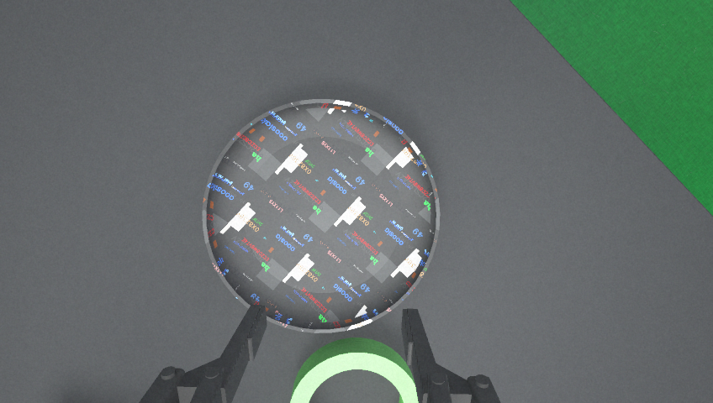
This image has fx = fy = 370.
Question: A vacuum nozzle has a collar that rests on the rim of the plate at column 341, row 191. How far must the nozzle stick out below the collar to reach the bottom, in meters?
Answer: 0.017

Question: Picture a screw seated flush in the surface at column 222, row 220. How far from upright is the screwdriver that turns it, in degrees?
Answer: 28

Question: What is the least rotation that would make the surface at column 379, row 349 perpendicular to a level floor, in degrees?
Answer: 0

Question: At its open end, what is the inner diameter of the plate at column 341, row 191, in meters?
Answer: 0.168

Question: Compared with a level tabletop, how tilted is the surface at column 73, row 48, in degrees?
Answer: 0

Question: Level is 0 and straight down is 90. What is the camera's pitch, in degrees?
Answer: 83

